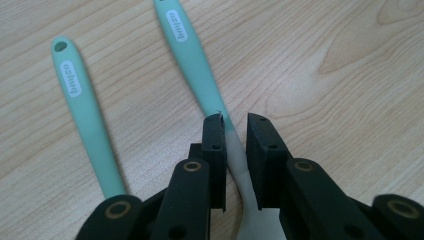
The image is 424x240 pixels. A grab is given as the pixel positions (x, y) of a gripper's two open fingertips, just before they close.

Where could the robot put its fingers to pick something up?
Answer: [[53, 95], [101, 71]]

